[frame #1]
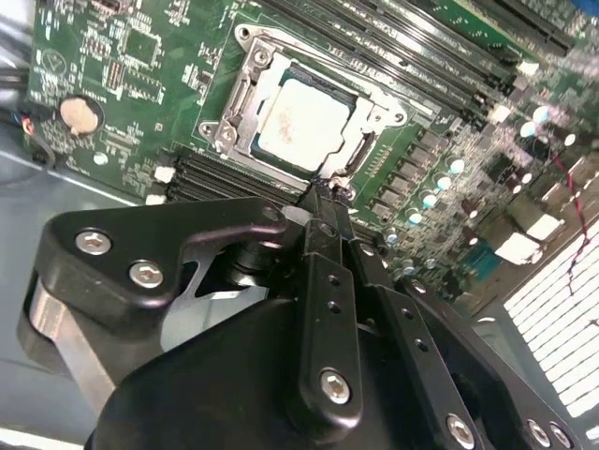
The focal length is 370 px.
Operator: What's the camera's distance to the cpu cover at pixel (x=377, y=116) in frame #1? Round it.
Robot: 20 centimetres
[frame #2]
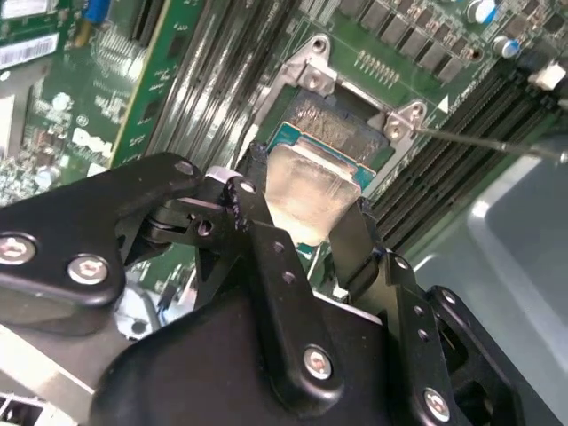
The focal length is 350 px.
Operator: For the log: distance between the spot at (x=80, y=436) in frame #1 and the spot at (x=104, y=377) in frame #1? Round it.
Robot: 9 centimetres
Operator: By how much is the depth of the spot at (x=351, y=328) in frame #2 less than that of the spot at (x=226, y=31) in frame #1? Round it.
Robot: 10 centimetres
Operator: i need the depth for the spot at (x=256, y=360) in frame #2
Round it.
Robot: 6 centimetres
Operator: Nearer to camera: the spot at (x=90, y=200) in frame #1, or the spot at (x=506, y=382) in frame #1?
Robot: The spot at (x=506, y=382) in frame #1
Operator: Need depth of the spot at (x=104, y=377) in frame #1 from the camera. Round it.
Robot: 6 centimetres
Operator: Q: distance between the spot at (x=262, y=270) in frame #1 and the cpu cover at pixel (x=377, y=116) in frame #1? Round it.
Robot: 13 centimetres
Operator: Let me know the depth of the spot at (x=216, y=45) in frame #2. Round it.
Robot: 15 centimetres
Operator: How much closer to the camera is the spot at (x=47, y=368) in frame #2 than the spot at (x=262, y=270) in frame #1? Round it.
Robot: 6 centimetres
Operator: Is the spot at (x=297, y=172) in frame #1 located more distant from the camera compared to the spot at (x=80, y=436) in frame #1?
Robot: Yes
